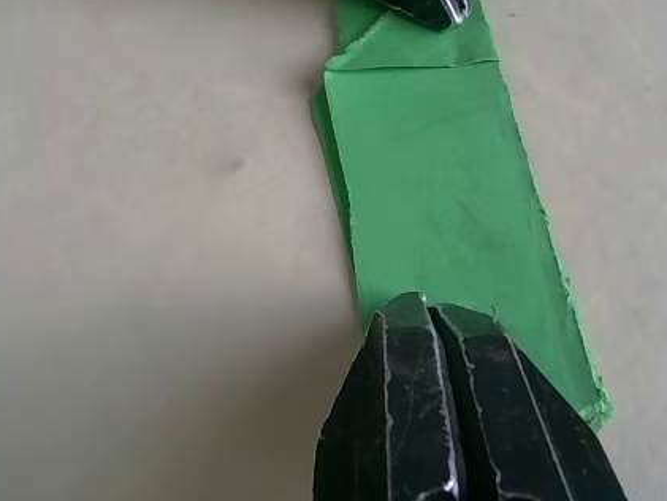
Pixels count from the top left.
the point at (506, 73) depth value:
0.129 meters
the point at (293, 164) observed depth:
0.121 meters
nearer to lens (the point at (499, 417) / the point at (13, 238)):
the point at (499, 417)
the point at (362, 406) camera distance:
0.068 meters
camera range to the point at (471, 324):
0.091 meters
